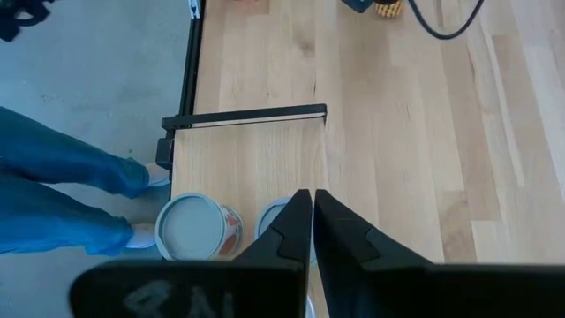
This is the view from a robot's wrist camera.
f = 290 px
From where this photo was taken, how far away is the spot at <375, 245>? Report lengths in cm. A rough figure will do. 6 cm
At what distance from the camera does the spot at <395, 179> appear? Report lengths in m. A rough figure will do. 0.48 m
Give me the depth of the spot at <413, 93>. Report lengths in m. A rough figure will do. 0.52 m
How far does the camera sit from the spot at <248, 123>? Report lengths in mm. 370 mm
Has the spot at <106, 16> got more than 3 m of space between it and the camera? no
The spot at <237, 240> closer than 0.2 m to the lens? no
